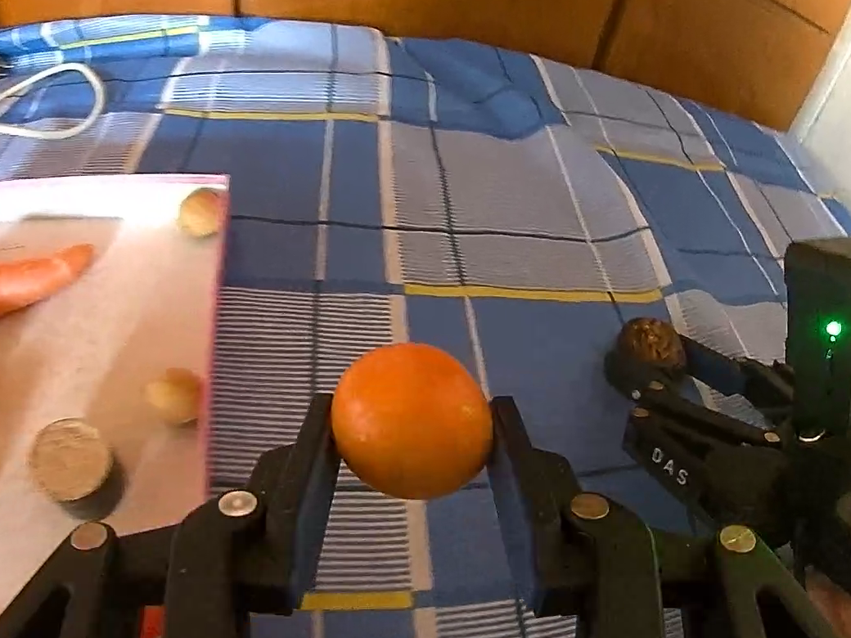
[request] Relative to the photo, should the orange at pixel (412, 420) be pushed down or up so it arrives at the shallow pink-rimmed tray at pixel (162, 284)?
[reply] Up
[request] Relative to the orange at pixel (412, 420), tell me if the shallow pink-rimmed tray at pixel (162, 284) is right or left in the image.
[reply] Left
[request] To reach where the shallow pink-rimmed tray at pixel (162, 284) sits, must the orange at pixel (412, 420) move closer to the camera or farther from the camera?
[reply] Farther
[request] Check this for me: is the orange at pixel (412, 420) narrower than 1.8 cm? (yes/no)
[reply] No
